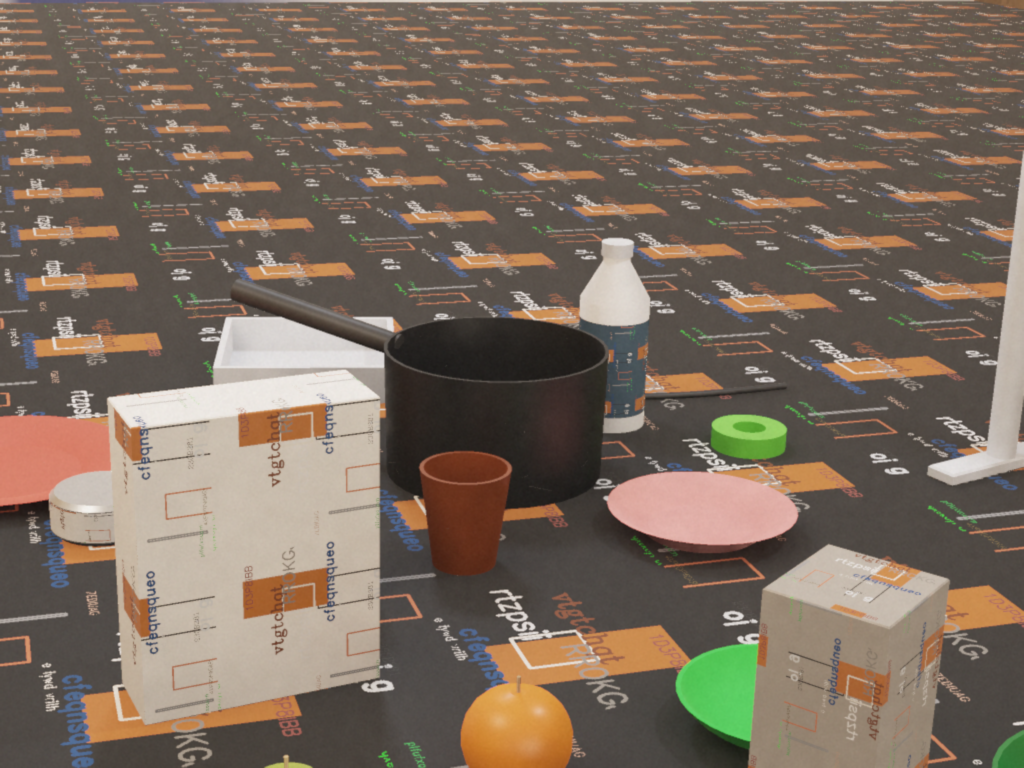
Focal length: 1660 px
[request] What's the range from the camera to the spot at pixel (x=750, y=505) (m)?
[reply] 1.41 m
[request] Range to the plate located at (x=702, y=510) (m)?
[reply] 1.41 m
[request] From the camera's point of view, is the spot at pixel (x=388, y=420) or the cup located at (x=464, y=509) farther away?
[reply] the spot at pixel (x=388, y=420)
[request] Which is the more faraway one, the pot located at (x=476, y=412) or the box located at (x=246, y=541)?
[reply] the pot
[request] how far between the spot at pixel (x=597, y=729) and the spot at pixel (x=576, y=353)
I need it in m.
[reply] 0.53 m
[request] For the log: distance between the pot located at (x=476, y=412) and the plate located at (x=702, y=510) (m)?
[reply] 0.21 m
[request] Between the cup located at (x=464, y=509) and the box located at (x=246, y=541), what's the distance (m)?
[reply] 0.25 m
